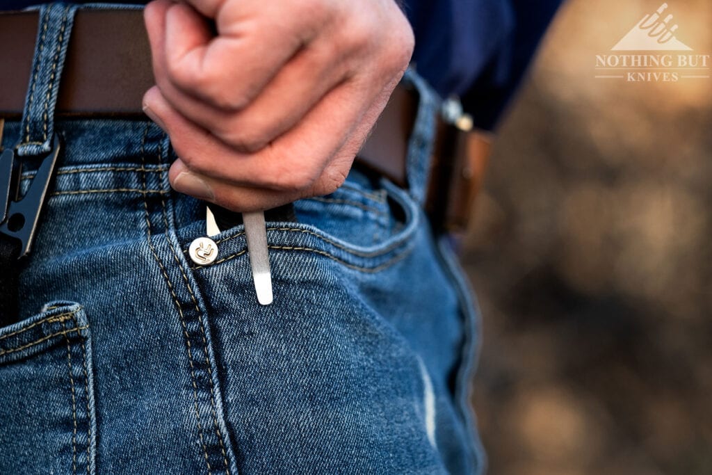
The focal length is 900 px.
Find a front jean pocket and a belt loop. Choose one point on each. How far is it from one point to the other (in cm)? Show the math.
Front jean pocket: at (334, 231), depth ≈ 31.4 cm
Belt loop: at (421, 135), depth ≈ 37.8 cm
Offset across the image ≈ 5.3 cm
Depth offset = 37.8 - 31.4 = 6.4 cm
Total distance = √(offset across the image² + depth offset²) = √(5.3² + 6.4²) = 8.3 cm
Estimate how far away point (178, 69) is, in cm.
24.6
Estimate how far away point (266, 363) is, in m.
0.285
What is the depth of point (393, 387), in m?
0.313
